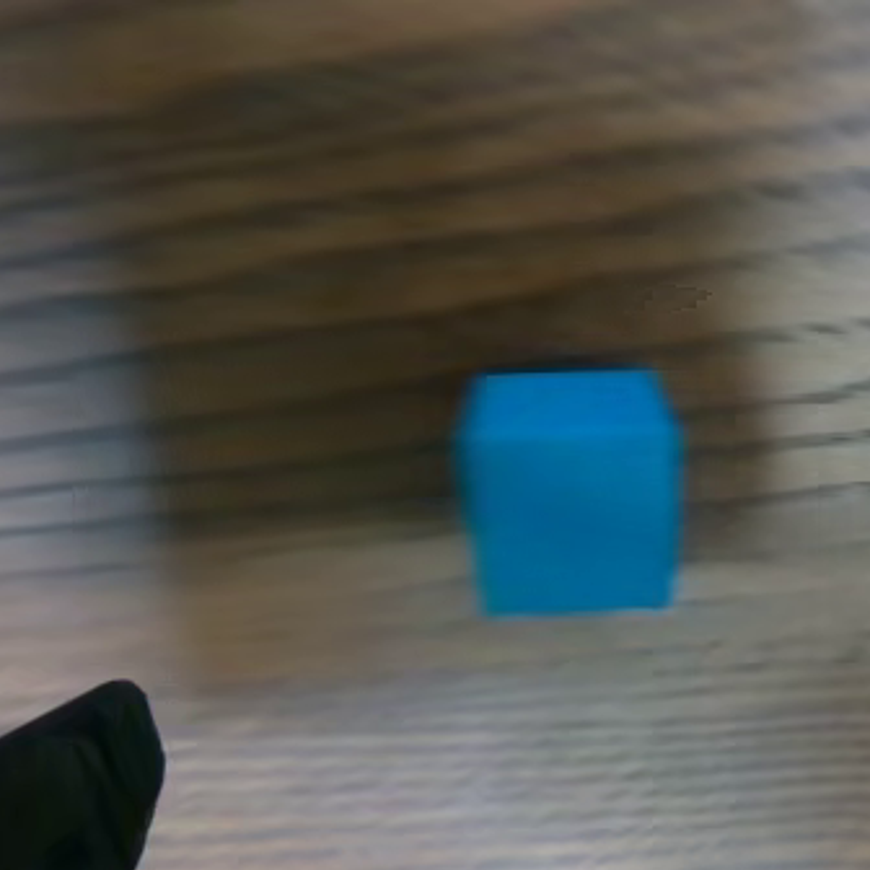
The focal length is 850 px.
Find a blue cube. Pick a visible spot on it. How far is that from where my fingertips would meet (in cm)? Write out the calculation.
Where the fingertips would meet: pixel (568, 735), depth ≈ 9.9 cm
Blue cube: pixel (570, 493), depth ≈ 10.5 cm
Ahead = object depth - fingertip depth = 10.5 - 9.9 = 0.6 cm
Right of the fingertips ≈ 0.0 cm
Down from the fingertips ≈ -2.8 cm
Straight-line distance = √(ahead² + right² + down²) = √(0.6² + 0.0² + (-2.8)²) = 2.9 cm
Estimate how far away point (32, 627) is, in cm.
13.7
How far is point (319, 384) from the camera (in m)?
0.12
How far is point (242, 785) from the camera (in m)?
0.15
